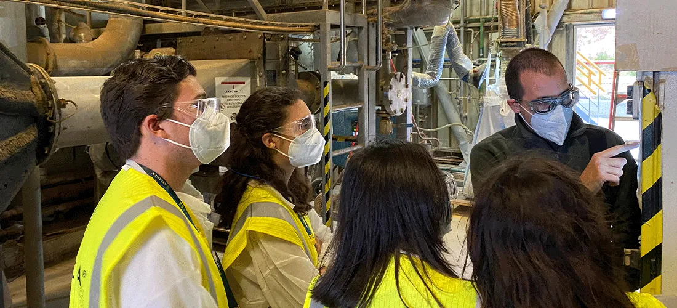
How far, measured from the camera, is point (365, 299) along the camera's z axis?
1069mm

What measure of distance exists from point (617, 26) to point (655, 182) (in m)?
0.43

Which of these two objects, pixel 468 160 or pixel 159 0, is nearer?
pixel 159 0

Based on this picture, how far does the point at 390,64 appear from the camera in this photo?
15.9 ft

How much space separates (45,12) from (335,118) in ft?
9.35

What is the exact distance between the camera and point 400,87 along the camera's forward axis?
4.81 m

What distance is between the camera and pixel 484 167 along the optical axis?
2.01 metres

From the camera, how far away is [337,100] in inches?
176

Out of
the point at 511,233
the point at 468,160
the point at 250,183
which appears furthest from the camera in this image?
the point at 468,160

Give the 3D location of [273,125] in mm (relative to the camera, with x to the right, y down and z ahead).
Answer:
(-224, -97, 1930)

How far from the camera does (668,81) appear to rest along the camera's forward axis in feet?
4.60

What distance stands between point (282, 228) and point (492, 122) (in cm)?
408

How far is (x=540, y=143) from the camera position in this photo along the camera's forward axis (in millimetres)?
1960

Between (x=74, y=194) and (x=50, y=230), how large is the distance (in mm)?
408

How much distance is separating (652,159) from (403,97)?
11.4ft

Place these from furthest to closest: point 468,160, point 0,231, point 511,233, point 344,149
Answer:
point 468,160
point 344,149
point 0,231
point 511,233

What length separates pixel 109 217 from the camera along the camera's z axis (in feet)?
4.19

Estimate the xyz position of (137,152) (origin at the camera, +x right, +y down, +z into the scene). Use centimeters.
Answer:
(-52, 0, 145)

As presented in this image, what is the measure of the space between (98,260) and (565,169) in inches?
38.9

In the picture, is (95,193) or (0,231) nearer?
(0,231)

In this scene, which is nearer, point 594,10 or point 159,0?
point 159,0

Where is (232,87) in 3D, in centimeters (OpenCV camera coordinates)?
(-71, -45, 375)

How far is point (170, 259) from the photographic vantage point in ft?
4.02
